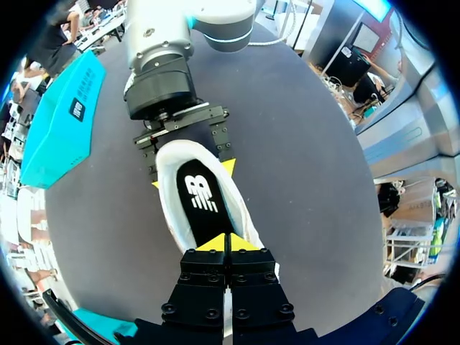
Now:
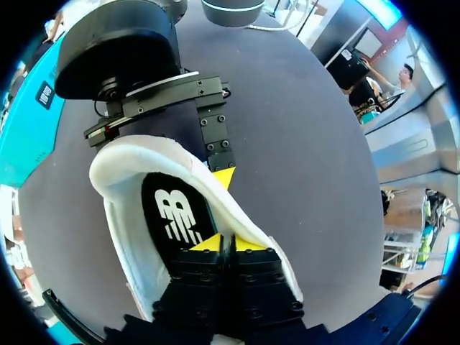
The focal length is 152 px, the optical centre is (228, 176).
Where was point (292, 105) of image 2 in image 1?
[282, 112]
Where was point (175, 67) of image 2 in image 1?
[194, 101]
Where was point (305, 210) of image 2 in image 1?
[293, 193]
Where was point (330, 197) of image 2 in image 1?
[317, 183]
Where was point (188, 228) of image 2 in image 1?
[207, 200]
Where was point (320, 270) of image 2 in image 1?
[313, 246]
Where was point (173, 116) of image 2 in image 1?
[192, 128]
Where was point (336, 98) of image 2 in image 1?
[325, 101]
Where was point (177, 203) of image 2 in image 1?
[200, 184]
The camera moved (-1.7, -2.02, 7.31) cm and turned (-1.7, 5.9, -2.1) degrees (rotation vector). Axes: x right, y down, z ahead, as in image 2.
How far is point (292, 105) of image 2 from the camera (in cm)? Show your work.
Same point in image 1: (282, 112)
Lens distortion: too large to triangulate
Estimated depth: about 21.2 cm
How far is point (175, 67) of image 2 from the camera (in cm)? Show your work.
Same point in image 1: (194, 101)
Lens distortion: too large to triangulate
Estimated depth: about 7.9 cm
